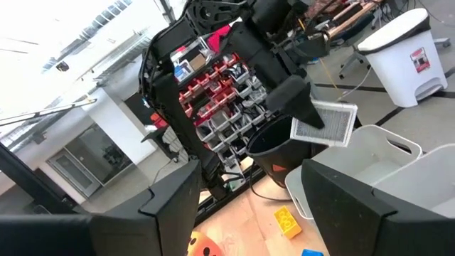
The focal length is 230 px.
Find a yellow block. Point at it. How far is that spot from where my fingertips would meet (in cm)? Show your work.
Where the fingertips would meet: at (250, 168), depth ≈ 10.9 cm
Yellow block: at (289, 227), depth ≈ 42.7 cm
Forward = object depth - fingertip depth = 42.7 - 10.9 = 31.8 cm
Right of the fingertips ≈ 10.4 cm
Down from the fingertips ≈ 16.6 cm
Total distance = √(forward² + right² + down²) = √(31.8² + 10.4² + 16.6²) = 37.3 cm
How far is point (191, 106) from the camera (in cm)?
229.0
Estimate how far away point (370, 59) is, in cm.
177.8
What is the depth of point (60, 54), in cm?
366.3
